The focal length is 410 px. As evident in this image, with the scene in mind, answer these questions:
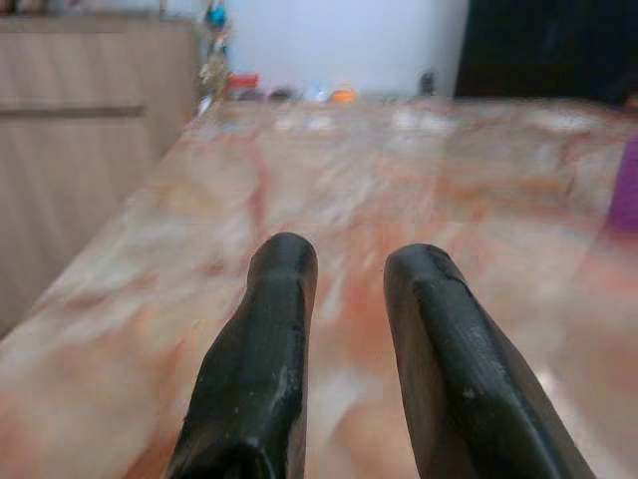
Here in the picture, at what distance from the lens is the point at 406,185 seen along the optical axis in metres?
0.473

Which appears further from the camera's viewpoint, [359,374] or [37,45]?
[37,45]

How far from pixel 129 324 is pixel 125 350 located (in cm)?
2.1

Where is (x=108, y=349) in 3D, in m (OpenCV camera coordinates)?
(-0.115, 0.060, 0.218)

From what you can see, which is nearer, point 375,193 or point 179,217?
point 179,217

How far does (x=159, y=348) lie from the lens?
0.720 ft

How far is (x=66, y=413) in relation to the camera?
183mm

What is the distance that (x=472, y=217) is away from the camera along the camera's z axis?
1.304ft

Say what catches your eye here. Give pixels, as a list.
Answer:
- cup [627,184]

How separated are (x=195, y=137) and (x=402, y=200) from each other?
0.361 meters

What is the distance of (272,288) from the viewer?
0.073 metres

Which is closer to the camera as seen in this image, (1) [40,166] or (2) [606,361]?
(2) [606,361]

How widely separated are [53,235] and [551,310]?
1.119m

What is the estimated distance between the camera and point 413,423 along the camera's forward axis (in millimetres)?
76

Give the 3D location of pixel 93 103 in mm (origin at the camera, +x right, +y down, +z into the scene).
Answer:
(-495, -291, 877)

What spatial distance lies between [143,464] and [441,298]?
6.02 inches

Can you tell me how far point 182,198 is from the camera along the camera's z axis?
0.402m

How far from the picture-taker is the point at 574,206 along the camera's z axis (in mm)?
443
